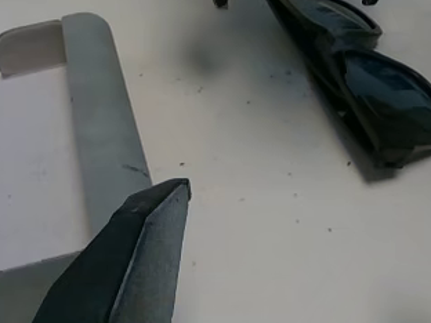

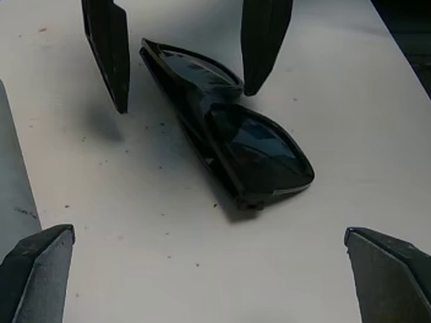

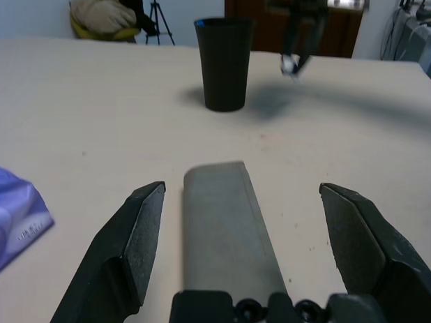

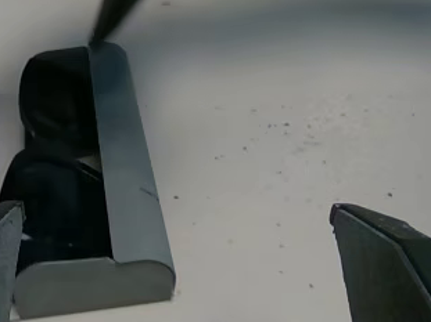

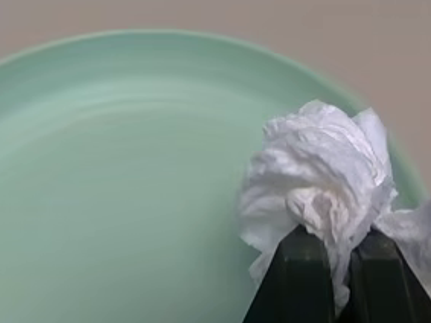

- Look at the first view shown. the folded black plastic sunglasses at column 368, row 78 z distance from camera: 217 mm
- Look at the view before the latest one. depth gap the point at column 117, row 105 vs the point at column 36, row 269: 66 mm
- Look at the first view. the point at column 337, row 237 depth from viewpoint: 182 mm
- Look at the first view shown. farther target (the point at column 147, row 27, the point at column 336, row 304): the point at column 147, row 27
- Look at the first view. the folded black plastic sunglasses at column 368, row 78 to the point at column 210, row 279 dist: 104 mm
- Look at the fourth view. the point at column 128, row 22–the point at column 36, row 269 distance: 221 mm
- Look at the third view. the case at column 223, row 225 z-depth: 185 mm
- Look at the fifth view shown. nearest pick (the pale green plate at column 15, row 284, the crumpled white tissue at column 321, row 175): the crumpled white tissue
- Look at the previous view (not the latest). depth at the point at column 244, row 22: 355 mm
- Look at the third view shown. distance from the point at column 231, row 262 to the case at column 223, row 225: 29 mm
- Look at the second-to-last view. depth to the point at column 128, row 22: 357 mm
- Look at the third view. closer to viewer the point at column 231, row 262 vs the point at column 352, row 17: the point at column 231, row 262
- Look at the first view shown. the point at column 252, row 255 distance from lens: 182 mm
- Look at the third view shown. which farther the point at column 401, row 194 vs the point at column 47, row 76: the point at column 47, row 76
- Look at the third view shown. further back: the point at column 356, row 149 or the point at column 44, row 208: the point at column 356, row 149
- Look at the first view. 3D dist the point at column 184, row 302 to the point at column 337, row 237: 55 mm
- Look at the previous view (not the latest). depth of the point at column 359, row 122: 277 mm
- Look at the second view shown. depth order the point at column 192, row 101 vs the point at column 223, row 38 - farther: the point at column 223, row 38
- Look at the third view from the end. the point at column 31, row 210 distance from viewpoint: 199 mm
